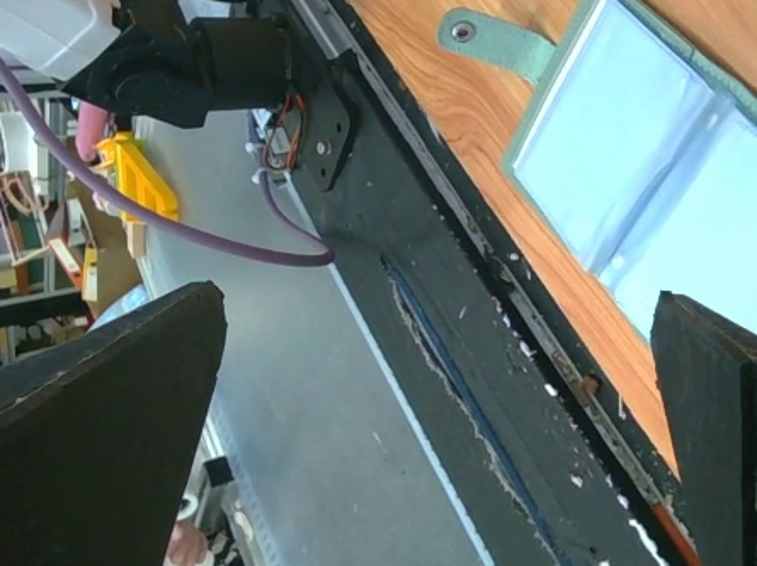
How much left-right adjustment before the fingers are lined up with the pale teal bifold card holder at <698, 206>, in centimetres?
Should be 8.9 centimetres to the right.

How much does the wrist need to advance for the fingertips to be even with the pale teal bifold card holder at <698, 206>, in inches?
That'd be 3.5 inches.

